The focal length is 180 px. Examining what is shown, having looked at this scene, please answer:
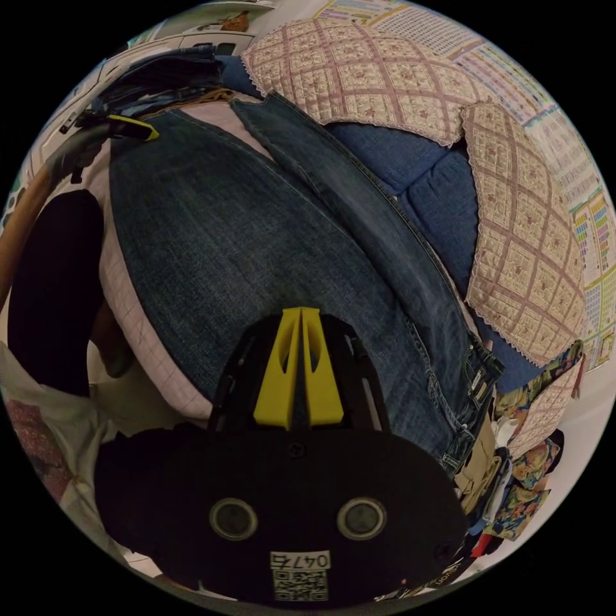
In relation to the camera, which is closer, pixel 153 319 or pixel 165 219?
pixel 153 319

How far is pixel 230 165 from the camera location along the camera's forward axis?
31.1cm

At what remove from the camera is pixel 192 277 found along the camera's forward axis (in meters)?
0.229

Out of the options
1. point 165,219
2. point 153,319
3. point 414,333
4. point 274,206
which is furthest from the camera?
point 414,333

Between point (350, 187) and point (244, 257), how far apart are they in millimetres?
421

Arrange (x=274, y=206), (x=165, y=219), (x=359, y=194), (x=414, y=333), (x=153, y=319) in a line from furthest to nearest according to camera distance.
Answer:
1. (x=359, y=194)
2. (x=414, y=333)
3. (x=274, y=206)
4. (x=165, y=219)
5. (x=153, y=319)

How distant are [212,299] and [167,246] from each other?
122mm

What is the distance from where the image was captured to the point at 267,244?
29.7cm

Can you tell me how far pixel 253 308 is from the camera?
0.842ft

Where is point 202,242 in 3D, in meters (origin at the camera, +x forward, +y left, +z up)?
(0.248, 0.173, 0.109)

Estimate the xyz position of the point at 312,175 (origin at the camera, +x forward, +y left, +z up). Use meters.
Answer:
(0.370, -0.006, 0.333)

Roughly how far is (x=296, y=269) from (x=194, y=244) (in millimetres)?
179

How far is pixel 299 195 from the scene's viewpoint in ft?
1.200

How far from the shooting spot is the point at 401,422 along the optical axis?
30.7cm

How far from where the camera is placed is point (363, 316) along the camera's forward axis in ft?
1.117

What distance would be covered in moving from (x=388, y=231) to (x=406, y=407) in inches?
18.48

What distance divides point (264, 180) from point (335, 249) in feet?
0.754

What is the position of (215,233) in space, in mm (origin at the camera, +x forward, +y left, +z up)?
(262, 157, 128)

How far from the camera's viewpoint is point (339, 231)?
1.261ft

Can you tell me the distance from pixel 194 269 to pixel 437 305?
0.625m

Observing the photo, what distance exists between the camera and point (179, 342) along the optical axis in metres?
0.199

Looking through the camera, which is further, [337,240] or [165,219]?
[337,240]

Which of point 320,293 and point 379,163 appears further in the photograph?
point 379,163
